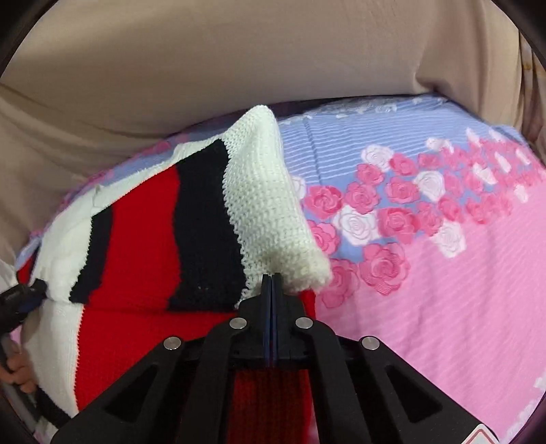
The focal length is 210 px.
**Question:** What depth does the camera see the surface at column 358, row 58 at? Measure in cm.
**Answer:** 19.5

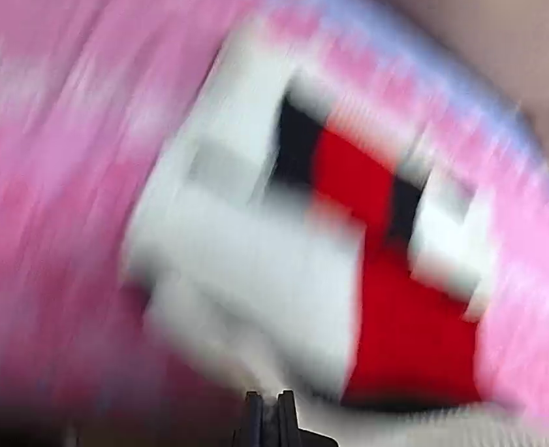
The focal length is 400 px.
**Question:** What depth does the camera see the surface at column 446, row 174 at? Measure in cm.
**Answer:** 58.6

